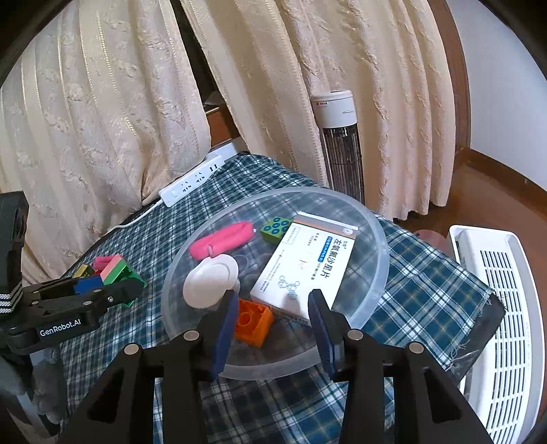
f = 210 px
1. Can you tell how far the spot at pixel 227,317 is from the camera?
A) 153mm
B) 91mm
B
2. closer to camera: the spot at pixel 452,198 or the spot at pixel 405,293?
A) the spot at pixel 405,293
B) the spot at pixel 452,198
A
3. From where this photo was taken, how far away is the spot at pixel 421,247?
A) 265mm
B) 636mm
C) 171mm
D) 410mm
C
4. Which is nearer to us in this shot, the spot at pixel 390,350 or the spot at pixel 323,83?
A) the spot at pixel 323,83
B) the spot at pixel 390,350
B
5. If I'm looking through this camera, how far away is the spot at pixel 129,365?
A) 52mm
B) 28mm
C) 15mm
D) 8mm
A
6. Determine the distance from the spot at pixel 405,293 to the spot at pixel 323,83.
A) 625mm
B) 341mm
A
7. Not the pixel distance, the real one: how far is the spot at pixel 129,365 from the spot at pixel 390,350?
A) 393mm
B) 158mm
C) 100mm
D) 249mm
C
